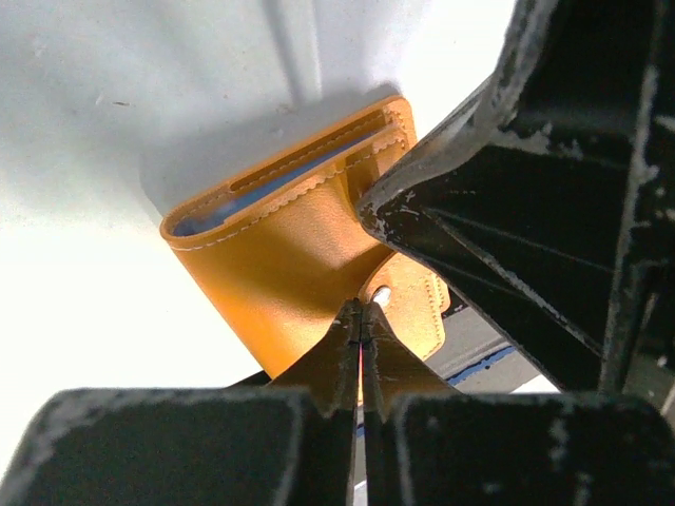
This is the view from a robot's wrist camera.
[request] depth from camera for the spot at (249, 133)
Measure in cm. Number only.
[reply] 12.1
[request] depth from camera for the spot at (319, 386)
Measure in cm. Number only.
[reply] 8.1
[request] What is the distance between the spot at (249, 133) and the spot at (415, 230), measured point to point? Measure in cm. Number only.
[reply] 5.0
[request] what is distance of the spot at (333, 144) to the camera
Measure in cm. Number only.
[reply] 13.0
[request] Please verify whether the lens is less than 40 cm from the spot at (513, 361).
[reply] yes
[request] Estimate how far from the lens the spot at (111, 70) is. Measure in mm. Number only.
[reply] 99
